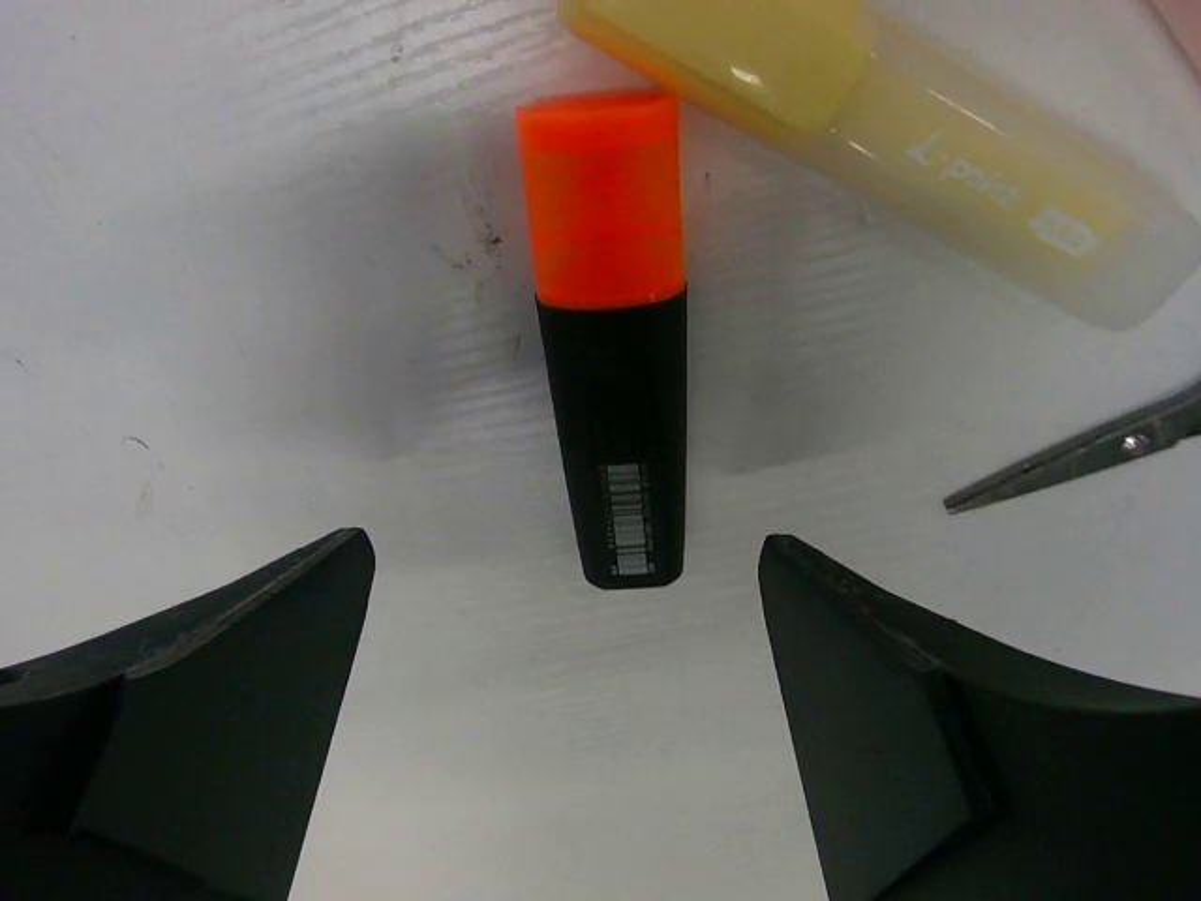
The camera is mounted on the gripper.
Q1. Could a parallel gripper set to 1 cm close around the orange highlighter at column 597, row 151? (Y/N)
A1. N

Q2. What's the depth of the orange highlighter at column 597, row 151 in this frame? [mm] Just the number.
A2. 113

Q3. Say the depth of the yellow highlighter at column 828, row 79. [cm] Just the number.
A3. 10.8

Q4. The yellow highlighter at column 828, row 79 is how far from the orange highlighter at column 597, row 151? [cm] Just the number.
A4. 3.6

